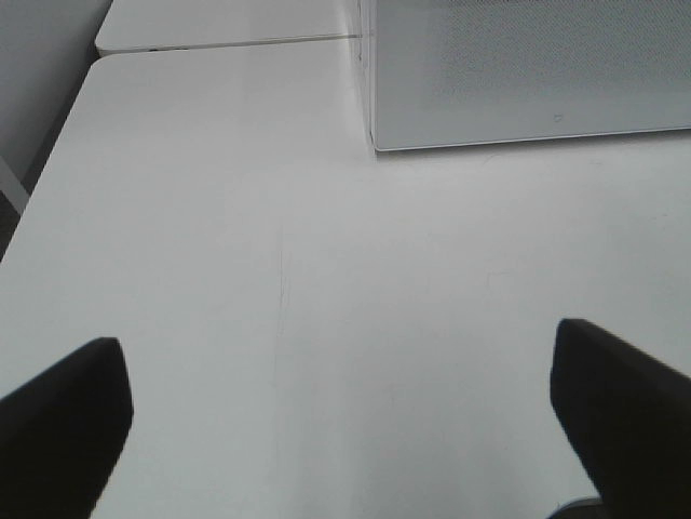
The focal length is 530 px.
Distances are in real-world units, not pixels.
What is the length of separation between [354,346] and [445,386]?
7.1 cm

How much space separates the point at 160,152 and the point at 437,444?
39.9 cm

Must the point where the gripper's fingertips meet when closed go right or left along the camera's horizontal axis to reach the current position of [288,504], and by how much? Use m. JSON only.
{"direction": "left", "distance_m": 0.034}

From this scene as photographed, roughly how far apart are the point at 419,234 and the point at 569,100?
0.19 meters

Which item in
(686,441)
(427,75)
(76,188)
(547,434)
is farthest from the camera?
(76,188)

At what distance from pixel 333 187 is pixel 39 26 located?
41.5 centimetres

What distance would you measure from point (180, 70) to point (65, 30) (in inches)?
6.30

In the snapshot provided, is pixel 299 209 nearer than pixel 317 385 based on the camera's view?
No

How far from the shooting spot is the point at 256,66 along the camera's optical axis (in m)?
0.66

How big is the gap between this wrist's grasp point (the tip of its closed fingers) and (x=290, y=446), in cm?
25.9

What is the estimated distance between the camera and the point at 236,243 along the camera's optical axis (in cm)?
47.3

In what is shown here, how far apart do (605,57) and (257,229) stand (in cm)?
33.8

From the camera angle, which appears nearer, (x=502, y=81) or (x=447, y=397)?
(x=447, y=397)

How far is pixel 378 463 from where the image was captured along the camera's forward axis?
34.4 centimetres

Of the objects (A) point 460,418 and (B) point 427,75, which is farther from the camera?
(B) point 427,75

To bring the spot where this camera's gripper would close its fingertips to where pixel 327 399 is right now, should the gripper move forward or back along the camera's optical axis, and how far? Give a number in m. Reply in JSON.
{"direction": "forward", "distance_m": 0.253}

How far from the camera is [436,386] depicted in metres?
0.38

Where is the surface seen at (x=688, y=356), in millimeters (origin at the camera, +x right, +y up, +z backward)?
(245, -85, -383)

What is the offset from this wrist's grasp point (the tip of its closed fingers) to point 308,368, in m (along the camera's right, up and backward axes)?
(-0.026, -0.065, -0.270)

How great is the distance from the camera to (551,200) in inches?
19.19

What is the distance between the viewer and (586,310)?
410 mm

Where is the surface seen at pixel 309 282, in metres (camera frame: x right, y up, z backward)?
(-0.028, -0.039, -0.441)

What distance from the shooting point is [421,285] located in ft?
1.42

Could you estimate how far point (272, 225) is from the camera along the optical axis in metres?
0.49

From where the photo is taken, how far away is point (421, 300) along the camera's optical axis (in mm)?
424

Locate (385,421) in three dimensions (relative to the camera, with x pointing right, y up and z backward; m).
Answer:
(0.029, -0.125, -0.362)

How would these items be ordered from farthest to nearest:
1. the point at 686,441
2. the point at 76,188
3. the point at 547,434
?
1. the point at 76,188
2. the point at 547,434
3. the point at 686,441
